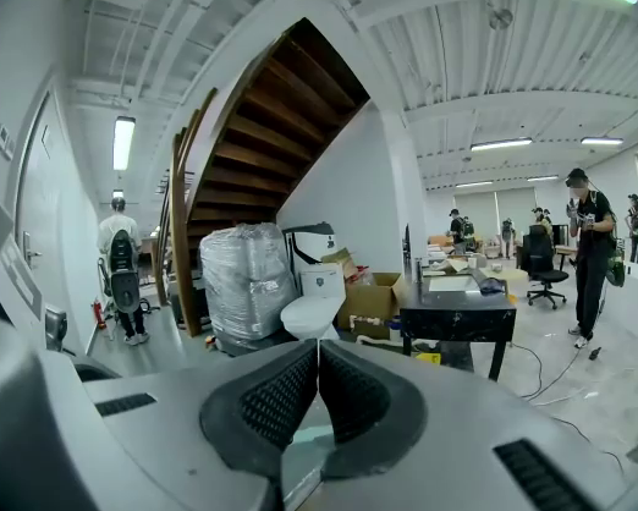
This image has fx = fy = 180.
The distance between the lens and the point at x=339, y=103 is 1.84 m.
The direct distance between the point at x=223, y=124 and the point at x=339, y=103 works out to 1.41 m.
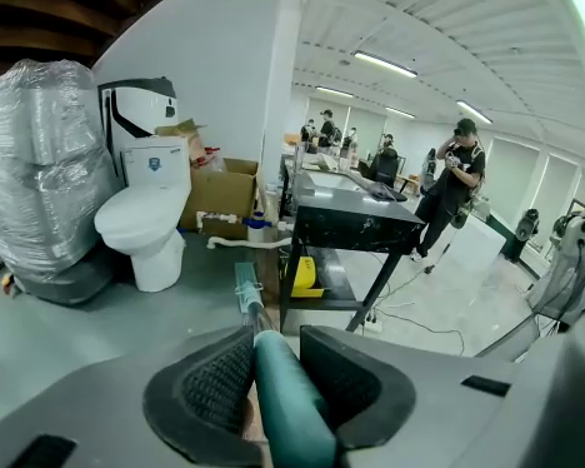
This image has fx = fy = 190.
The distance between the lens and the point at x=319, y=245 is 0.72 m.
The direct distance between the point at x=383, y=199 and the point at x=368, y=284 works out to 1.11 m.
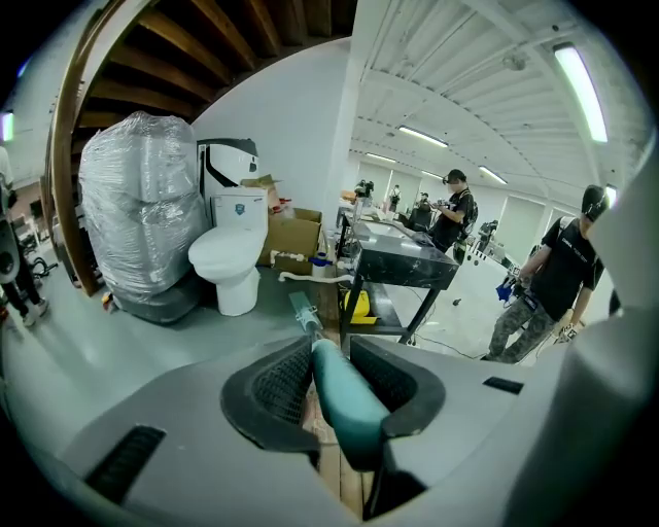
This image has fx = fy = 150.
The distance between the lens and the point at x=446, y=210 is 1.61 m.
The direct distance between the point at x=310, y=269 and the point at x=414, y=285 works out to 0.93 m.
